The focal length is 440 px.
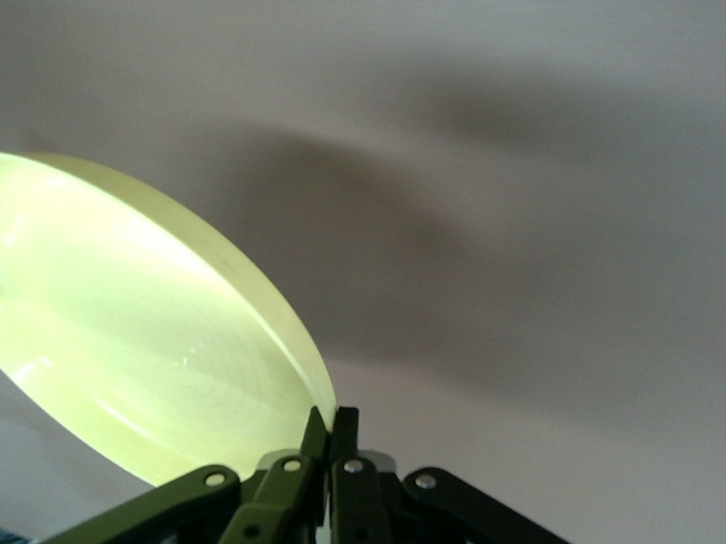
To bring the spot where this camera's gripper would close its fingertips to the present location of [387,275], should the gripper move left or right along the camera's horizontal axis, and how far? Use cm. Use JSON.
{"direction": "right", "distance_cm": 2.7}

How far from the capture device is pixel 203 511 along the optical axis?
0.101 metres

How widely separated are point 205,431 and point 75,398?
0.192 feet

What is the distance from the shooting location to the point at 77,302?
0.556 ft

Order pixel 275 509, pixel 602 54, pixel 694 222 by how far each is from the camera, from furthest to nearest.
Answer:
pixel 694 222
pixel 602 54
pixel 275 509

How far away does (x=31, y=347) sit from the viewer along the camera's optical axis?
7.17 inches

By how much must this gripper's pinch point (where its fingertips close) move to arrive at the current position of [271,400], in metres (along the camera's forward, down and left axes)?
(0.005, -0.011, 0.025)

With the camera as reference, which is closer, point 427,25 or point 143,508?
point 143,508

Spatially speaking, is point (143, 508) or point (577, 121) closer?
point (143, 508)

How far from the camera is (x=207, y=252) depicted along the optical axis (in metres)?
0.120

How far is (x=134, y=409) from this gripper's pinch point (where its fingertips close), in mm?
97

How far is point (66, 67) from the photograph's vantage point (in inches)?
12.68

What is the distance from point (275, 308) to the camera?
5.13 inches

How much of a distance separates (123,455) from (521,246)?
260 mm

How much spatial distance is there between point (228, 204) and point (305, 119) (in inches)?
3.73

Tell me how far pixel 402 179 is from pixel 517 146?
7.7 cm

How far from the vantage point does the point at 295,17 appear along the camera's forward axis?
0.888 feet

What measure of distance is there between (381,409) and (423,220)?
18.9 cm

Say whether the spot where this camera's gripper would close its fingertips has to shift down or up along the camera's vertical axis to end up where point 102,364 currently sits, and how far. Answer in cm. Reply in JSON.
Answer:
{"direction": "up", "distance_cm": 2.1}

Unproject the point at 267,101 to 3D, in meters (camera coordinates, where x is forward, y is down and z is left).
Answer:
(0.299, -0.118, 0.068)

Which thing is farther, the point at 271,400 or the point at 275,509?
the point at 271,400

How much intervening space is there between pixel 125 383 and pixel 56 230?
0.073m

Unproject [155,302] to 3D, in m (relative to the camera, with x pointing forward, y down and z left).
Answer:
(0.158, 0.010, 0.076)

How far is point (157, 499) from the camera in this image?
4.03 inches

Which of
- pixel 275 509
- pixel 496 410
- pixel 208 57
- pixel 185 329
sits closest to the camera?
pixel 275 509

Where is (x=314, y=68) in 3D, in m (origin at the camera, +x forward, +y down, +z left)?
(0.282, -0.133, 0.033)

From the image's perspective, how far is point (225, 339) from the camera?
15.8 cm
